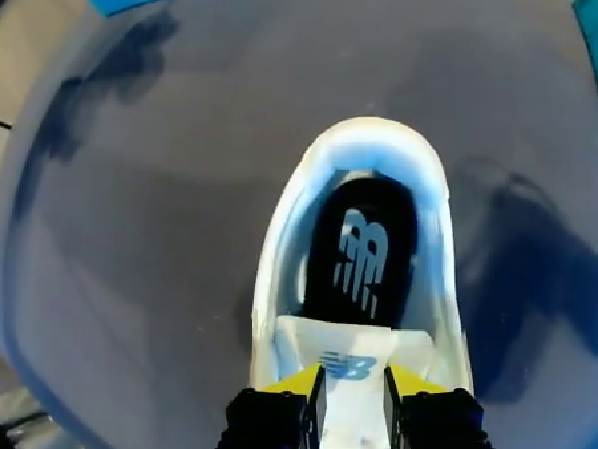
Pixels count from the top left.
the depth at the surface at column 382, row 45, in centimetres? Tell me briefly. Estimated at 21.4 cm.
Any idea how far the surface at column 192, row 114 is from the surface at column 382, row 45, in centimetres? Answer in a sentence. I'd say 18.0 cm.
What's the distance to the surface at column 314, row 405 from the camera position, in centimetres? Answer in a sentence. I'd estimate 8.0 cm.
